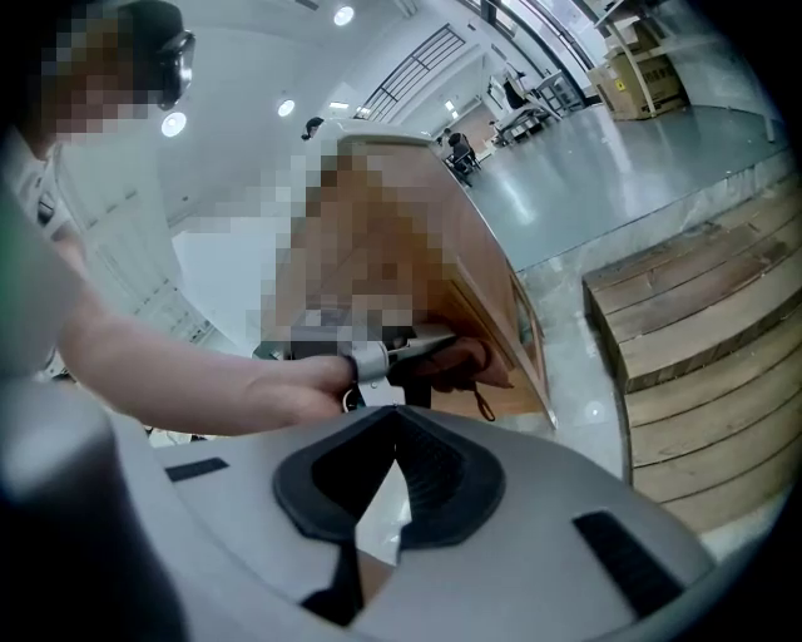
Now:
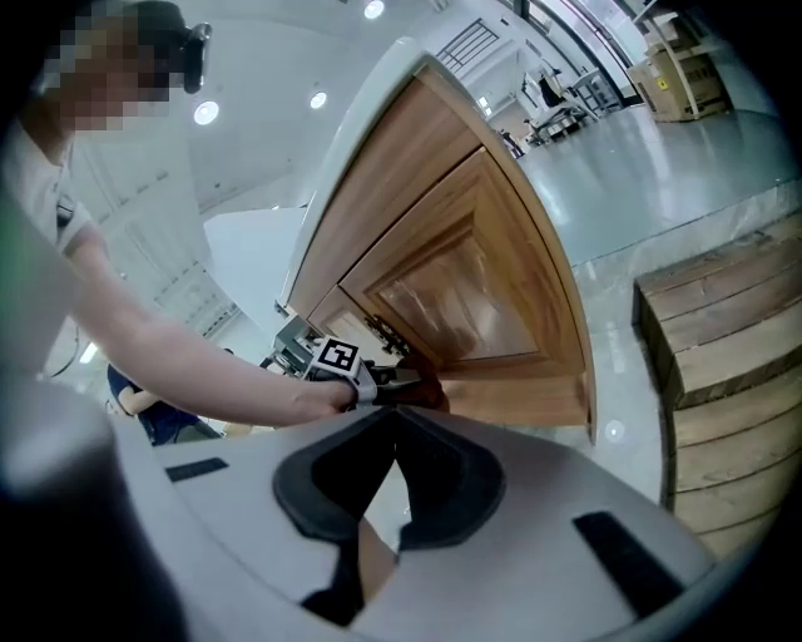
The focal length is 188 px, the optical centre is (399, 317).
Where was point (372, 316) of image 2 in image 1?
hidden
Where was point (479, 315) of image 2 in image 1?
hidden
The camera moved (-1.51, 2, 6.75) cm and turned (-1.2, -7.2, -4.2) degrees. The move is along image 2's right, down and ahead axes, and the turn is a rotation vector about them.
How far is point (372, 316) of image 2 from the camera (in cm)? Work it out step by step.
In image 1: hidden, so can't triangulate
Estimated depth ≈ 32.8 cm
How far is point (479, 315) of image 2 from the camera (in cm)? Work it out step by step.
In image 1: hidden, so can't triangulate
Estimated depth ≈ 22.1 cm
